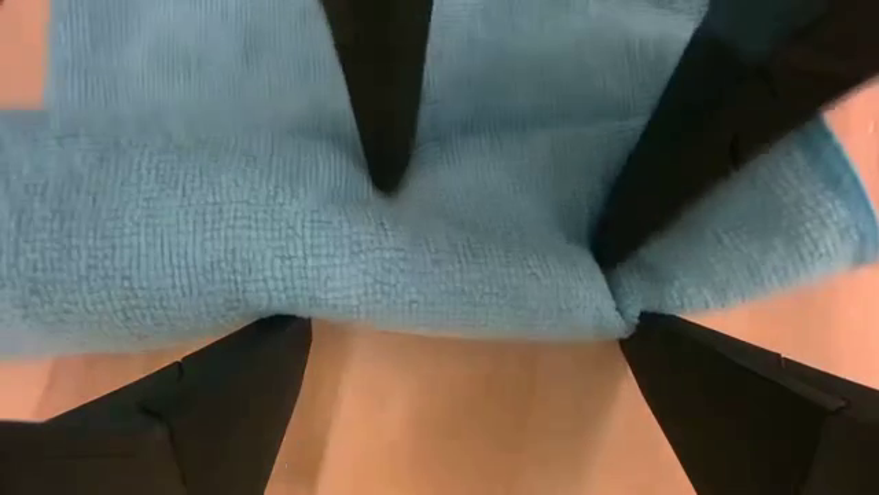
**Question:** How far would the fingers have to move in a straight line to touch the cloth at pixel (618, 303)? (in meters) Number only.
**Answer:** 0.032

